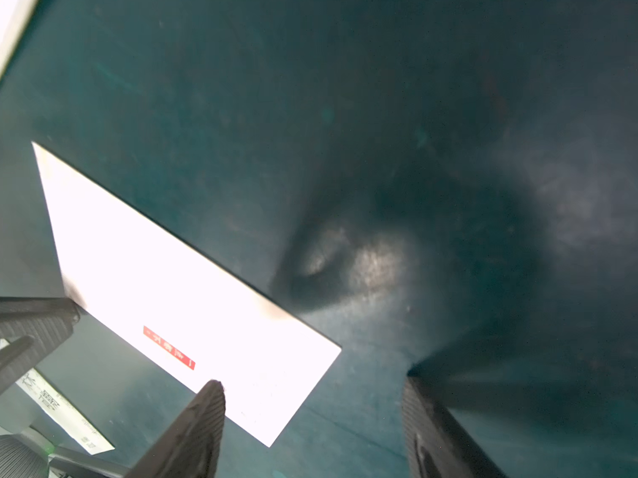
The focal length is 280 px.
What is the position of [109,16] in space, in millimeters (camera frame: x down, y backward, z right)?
(-61, -80, -62)

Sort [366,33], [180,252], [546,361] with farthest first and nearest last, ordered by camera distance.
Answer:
[180,252] → [546,361] → [366,33]

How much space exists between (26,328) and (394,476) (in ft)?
0.639

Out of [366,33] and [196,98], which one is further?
[196,98]

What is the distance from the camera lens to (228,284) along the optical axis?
11.1 cm

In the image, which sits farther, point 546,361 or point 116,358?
point 116,358

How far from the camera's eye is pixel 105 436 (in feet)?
0.910

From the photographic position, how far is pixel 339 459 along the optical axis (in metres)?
0.140

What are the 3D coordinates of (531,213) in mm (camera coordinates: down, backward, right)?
(-5, -66, 47)

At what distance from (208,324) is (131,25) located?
0.348ft

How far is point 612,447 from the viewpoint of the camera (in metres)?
0.087

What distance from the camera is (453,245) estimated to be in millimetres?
75

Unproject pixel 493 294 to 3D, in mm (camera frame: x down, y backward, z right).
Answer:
(14, -78, 46)

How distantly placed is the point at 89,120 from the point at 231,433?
168 millimetres

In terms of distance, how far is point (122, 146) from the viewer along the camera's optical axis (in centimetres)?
9.9

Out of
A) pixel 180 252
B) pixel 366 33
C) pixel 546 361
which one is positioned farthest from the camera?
pixel 180 252

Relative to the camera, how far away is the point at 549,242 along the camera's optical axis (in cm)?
6.8

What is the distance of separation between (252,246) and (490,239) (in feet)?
0.232

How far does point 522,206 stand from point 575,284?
0.075ft

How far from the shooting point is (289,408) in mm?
135

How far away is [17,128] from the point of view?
0.376ft

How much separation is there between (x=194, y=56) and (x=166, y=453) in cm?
9.8

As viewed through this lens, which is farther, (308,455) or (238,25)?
(308,455)
